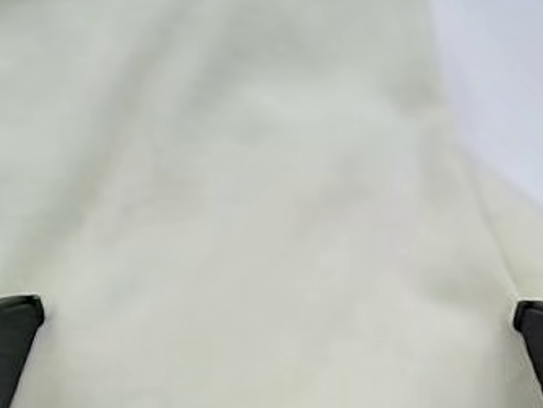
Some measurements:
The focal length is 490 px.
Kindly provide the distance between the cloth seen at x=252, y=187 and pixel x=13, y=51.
Roughly 6.8 cm in a straight line.

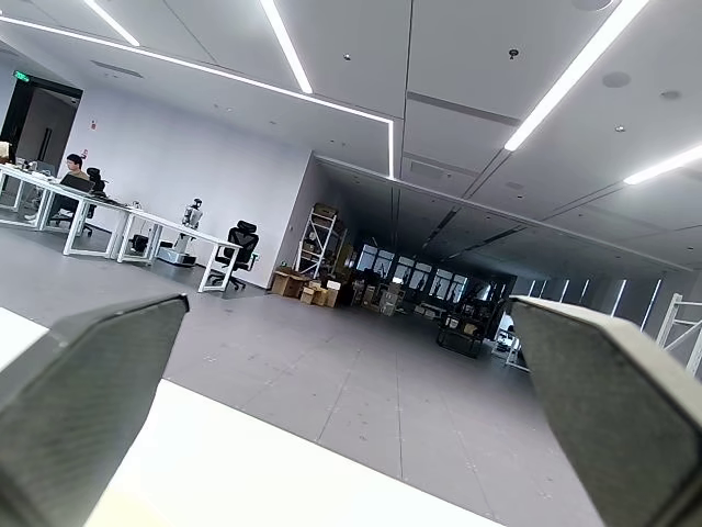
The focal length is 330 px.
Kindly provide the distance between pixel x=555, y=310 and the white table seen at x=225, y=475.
Roughly 38.8 cm in a straight line.

